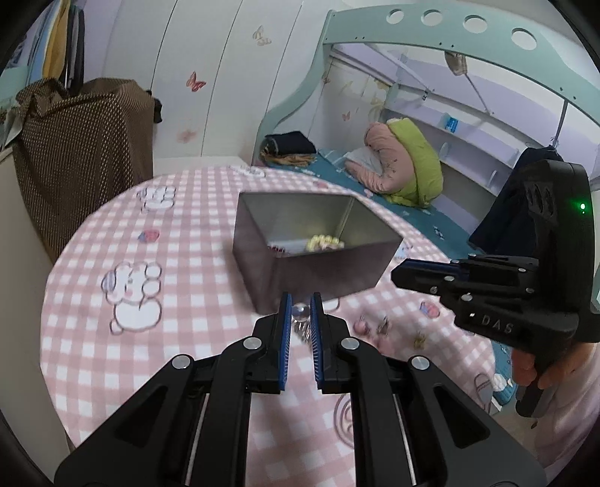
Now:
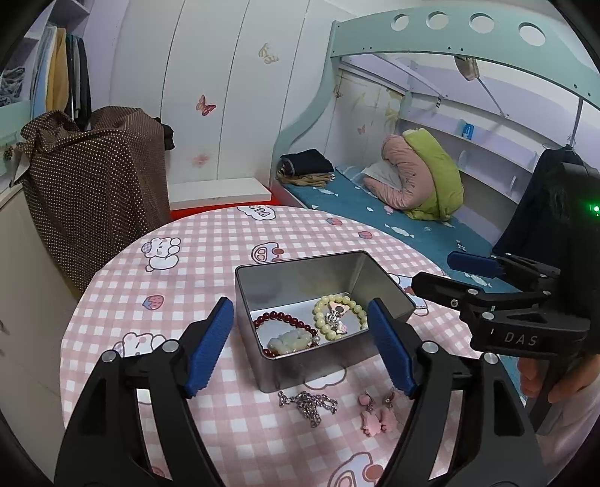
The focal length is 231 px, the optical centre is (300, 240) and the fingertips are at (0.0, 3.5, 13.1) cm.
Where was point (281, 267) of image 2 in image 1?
[281, 199]
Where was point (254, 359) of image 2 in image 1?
[252, 281]
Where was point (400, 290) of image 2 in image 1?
[386, 225]
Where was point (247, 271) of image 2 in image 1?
[252, 196]
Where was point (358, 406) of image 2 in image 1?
[354, 332]
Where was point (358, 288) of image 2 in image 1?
[346, 232]
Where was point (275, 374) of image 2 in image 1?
[281, 285]
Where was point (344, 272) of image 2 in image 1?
[333, 217]
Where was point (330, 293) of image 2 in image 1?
[321, 234]
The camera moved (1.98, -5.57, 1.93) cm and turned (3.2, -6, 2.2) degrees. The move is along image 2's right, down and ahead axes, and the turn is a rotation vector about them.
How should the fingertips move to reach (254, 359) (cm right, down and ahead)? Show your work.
Match in image 1: (252, 281)
Lens distortion: too large to triangulate
Depth: about 15.5 cm
Right of the camera: about -3.4 cm
Down from the camera: about 8.9 cm
From the fingertips = (right, down, depth) - fingertips = (-3.4, 8.9, 15.5) - (0.0, 3.5, 13.1) = (-3.4, 5.4, 2.4) cm
Would the fingertips close on that exact spot? no
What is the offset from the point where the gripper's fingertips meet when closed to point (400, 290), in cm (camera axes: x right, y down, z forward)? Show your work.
Match in image 1: (386, 225)
Lens distortion: too large to triangulate
Depth: about 20.2 cm
Right of the camera: about 9.6 cm
Down from the camera: about 4.8 cm
From the fingertips = (right, down, depth) - fingertips = (9.6, 4.8, 20.2) - (0.0, 3.5, 13.1) = (9.6, 1.3, 7.1) cm
Would the fingertips close on that exact spot? no
